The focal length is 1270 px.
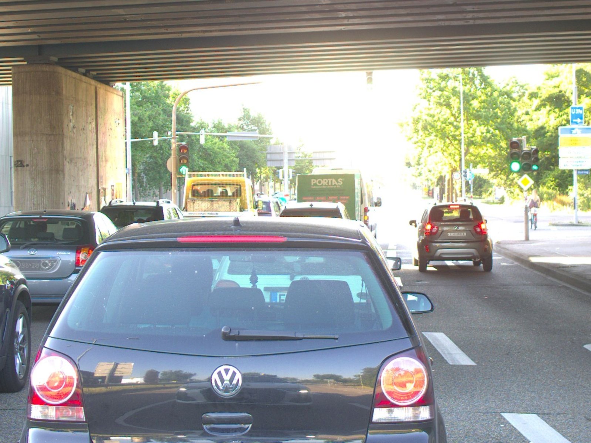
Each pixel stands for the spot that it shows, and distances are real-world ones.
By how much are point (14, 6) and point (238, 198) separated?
1415cm

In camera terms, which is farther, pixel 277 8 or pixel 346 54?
pixel 346 54

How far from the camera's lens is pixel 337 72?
119 feet

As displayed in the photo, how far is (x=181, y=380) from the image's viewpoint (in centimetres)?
435

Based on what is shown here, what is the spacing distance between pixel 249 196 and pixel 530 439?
28.0 metres

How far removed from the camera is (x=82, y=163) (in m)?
31.4

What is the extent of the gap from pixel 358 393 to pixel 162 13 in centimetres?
2022

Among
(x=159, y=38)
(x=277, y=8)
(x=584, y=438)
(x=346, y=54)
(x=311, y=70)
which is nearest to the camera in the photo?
(x=584, y=438)

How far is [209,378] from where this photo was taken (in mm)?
4374

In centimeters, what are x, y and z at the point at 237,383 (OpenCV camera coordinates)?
(-20, 56, 438)

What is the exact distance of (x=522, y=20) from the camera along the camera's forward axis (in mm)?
25898

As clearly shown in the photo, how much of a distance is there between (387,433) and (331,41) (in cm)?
2540

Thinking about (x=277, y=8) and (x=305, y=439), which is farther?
(x=277, y=8)

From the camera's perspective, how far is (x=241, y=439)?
14.5 ft

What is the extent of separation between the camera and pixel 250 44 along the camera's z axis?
98.0ft

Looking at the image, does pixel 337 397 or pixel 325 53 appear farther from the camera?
pixel 325 53

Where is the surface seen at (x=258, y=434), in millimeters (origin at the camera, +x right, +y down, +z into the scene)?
(-128, 730, 4361)

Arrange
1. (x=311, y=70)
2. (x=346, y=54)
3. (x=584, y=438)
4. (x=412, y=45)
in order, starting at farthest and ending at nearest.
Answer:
1. (x=311, y=70)
2. (x=346, y=54)
3. (x=412, y=45)
4. (x=584, y=438)

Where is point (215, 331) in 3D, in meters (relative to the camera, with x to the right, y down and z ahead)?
(-0.30, 0.41, 4.70)

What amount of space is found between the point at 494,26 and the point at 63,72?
33.4 ft

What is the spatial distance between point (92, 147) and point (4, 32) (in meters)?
6.42

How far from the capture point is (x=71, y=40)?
2790 cm

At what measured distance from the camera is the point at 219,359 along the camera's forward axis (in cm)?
439
